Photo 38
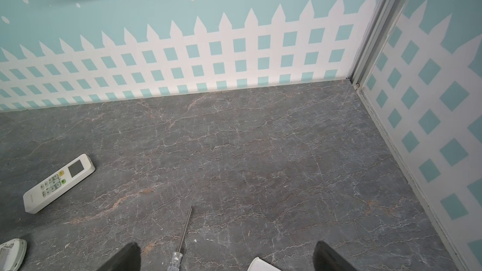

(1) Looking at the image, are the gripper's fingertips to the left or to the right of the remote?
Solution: right
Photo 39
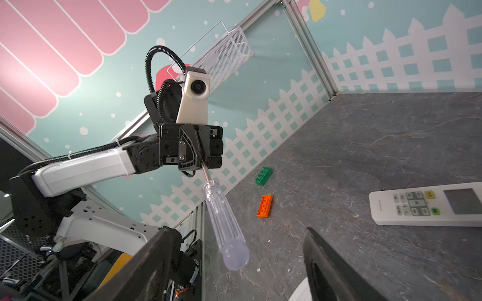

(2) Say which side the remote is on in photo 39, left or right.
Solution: right
